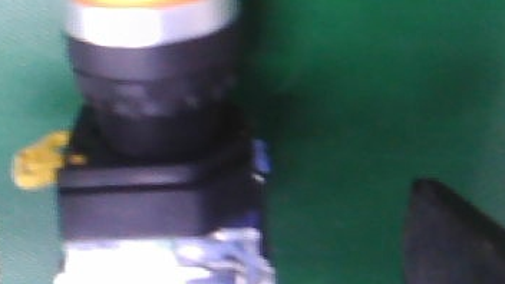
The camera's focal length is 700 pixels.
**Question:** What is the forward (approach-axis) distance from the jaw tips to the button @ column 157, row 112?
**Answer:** That'd be 10 millimeters.

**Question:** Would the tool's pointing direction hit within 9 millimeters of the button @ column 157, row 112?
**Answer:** no

